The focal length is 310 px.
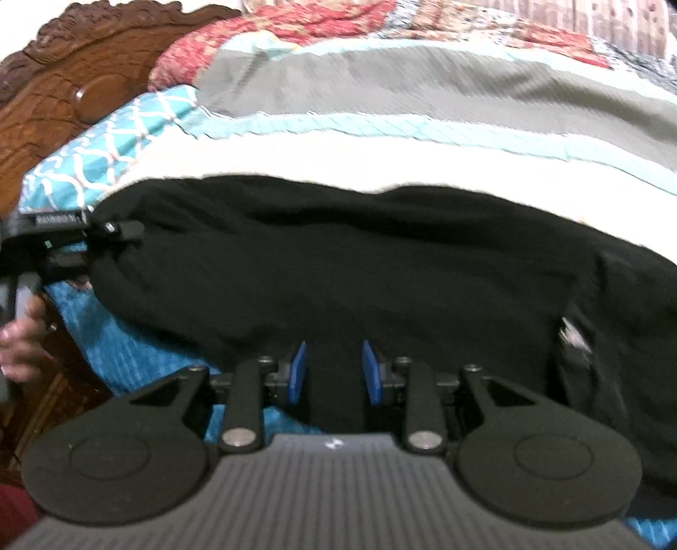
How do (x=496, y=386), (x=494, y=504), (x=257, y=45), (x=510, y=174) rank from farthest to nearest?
1. (x=257, y=45)
2. (x=510, y=174)
3. (x=496, y=386)
4. (x=494, y=504)

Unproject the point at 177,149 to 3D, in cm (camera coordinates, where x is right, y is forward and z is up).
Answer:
(-35.5, 58.7, 27.5)

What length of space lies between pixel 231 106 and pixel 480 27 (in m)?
0.728

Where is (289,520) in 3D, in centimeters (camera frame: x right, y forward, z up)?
(-0.7, 3.6, -3.6)

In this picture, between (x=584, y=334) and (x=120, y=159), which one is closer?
(x=584, y=334)

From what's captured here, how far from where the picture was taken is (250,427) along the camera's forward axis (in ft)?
0.202

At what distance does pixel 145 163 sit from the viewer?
54.6cm

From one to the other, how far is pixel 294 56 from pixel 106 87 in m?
0.635

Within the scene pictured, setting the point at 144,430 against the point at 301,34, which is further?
the point at 301,34

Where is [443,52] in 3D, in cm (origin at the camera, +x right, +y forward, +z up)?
(19.2, 45.6, 41.5)

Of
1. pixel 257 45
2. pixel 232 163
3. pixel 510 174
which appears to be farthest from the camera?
pixel 257 45

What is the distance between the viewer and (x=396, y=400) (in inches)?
3.63

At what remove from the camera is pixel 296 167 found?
39.8 cm

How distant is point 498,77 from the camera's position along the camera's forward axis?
1.374 feet

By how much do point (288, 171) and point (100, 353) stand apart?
0.304 meters

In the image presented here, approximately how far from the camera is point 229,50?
0.640 meters

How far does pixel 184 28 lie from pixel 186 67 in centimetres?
40.5

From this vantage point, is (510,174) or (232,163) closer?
(510,174)

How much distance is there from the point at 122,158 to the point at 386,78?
0.560m

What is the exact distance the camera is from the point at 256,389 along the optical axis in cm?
7.9

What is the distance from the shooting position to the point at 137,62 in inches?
27.52

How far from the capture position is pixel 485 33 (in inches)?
24.56

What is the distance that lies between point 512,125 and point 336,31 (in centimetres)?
69.6
